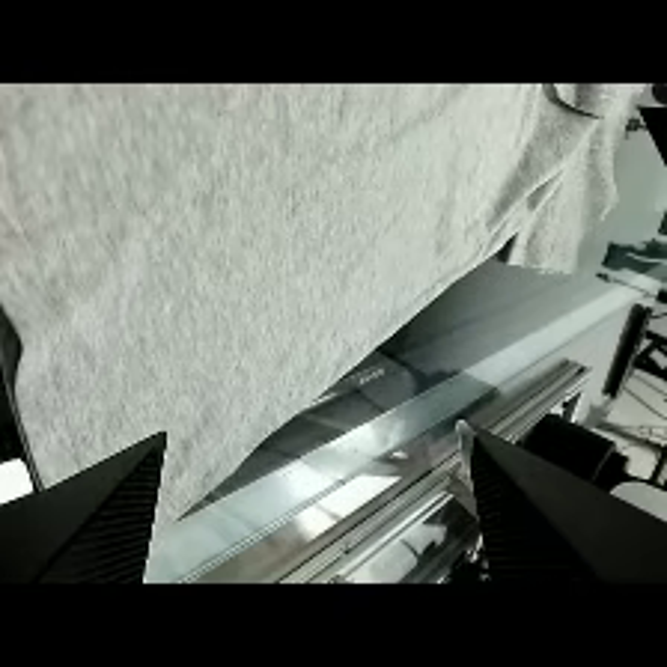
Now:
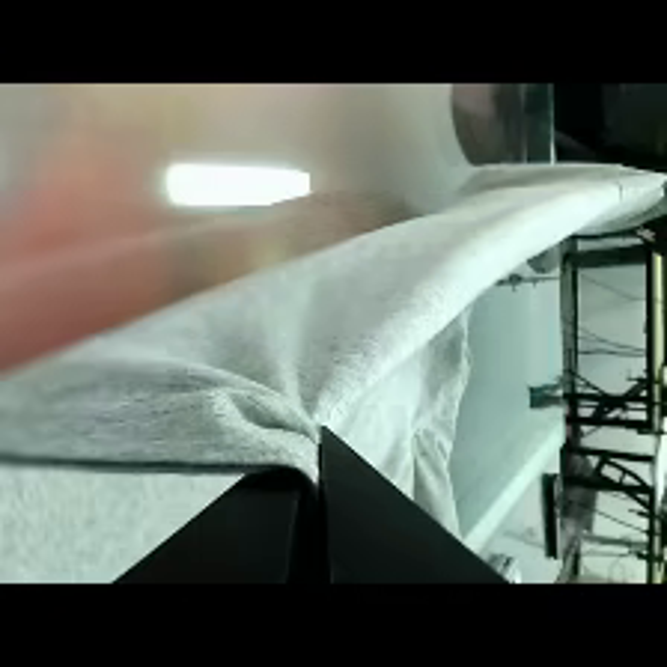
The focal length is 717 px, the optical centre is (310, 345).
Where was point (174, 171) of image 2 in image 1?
out of view
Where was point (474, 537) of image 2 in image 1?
[572, 321]
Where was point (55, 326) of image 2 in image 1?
out of view
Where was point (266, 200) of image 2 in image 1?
out of view
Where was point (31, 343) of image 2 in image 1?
out of view
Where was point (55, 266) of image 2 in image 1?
out of view
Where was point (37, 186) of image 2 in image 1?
out of view
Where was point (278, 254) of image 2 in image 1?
out of view
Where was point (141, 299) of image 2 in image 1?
out of view
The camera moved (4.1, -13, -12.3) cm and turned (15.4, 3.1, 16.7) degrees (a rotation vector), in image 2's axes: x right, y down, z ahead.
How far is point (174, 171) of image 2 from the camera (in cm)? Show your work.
Same point in image 1: out of view, so can't triangulate
Depth ≈ 38.8 cm
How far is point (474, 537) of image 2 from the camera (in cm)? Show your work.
Same point in image 1: (572, 321)
Lens distortion: small
With the camera's turn undone = (572, 321) rotated by (-15.4, -3.1, -16.7) degrees = (542, 443)
Parallax in y = 443 − 537 = -94 px
Pixels from centre = 443 − 345 = 98 px
Depth = (focal length × move down − pixels from centre × move ahead) ÷ parallax = (717 × (-13) − 98 × (-12.3)) ÷ (-94) = (-9321 − (-1205.4)) ÷ (-94) = -8115.6 ÷ (-94) = 86.3 cm
